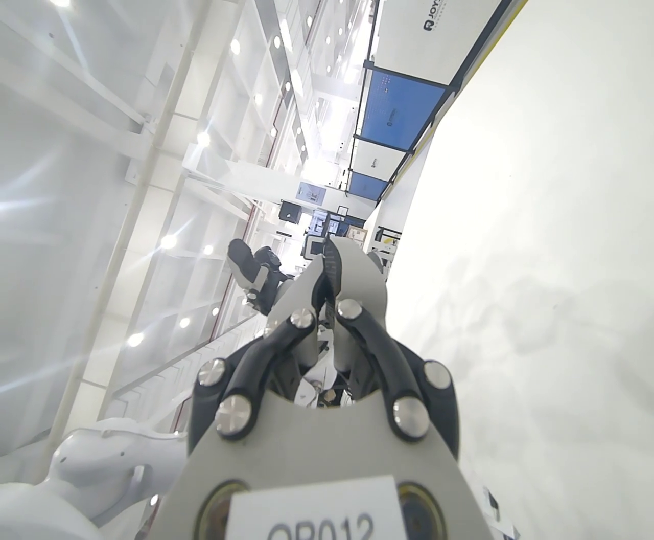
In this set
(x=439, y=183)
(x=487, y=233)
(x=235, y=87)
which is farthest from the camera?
(x=235, y=87)

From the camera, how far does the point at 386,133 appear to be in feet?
11.901

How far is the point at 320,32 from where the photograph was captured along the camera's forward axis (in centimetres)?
742.1

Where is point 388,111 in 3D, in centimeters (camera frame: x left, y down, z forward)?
(-79.6, -202.4, 318.4)

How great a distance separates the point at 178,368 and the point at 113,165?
5963 millimetres

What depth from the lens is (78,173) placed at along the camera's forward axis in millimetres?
4435

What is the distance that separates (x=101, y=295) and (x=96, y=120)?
3.794m

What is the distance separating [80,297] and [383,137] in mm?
7228

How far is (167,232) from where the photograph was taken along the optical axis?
20.046 feet

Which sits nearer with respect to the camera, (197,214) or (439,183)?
(439,183)

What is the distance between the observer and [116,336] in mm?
5582

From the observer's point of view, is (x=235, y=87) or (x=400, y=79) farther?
(x=235, y=87)

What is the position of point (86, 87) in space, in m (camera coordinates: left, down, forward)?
(4.592, -3.186, 4.229)

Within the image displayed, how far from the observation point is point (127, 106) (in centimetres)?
501.5

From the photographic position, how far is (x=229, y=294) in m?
8.857

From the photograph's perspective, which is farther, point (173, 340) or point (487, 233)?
point (173, 340)

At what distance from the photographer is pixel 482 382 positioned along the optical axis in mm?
206

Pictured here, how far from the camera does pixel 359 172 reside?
4979 millimetres

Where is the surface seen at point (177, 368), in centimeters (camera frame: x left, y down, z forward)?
(485.5, 351.7, 715.7)

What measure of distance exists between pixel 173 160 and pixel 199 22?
3328 millimetres

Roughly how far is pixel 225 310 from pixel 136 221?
14.628 feet

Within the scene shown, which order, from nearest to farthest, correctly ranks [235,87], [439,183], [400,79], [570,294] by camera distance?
[570,294] < [439,183] < [400,79] < [235,87]

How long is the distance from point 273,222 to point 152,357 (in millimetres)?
5676
